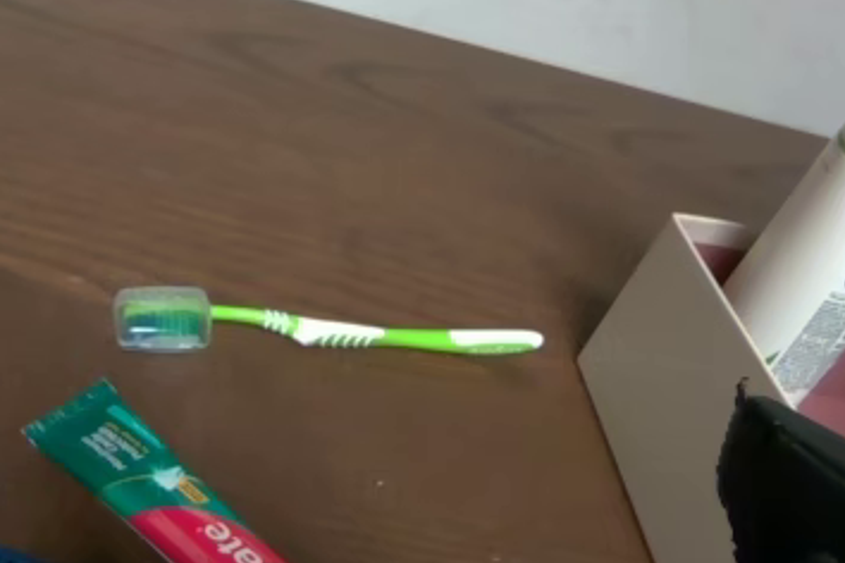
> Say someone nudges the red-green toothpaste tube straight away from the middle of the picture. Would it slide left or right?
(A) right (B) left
B
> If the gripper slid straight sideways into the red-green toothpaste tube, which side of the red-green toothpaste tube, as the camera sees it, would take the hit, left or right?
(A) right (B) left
A
